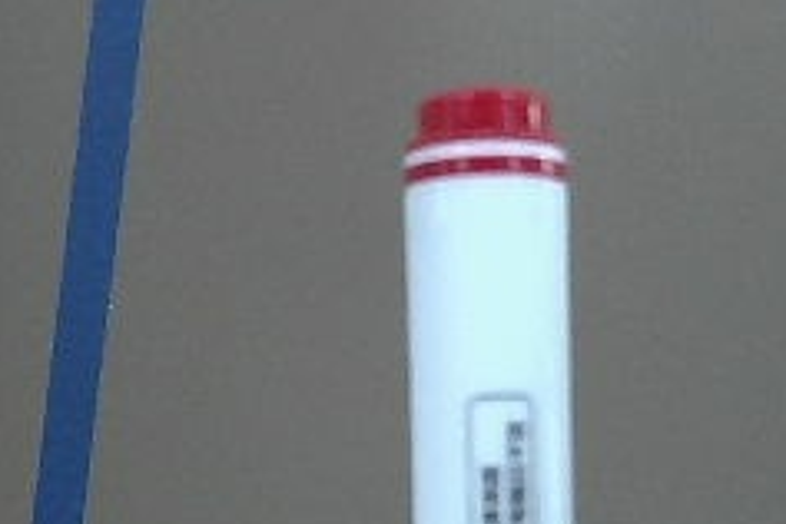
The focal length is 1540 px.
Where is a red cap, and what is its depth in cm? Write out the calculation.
Position in the image: (472, 131)
Edges: (418, 134), (551, 131)
Size in pixels = sqrt((551 - 418)^2 + (134 - 131)^2) = 133 px
True size ≈ 1.2 cm
Distance from the camera = focal length * true size / size in pixels = 1540 * 1.2 / 133 = 13.9 cm
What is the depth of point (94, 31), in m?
0.31
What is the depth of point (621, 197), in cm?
31.9
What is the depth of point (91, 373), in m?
0.31
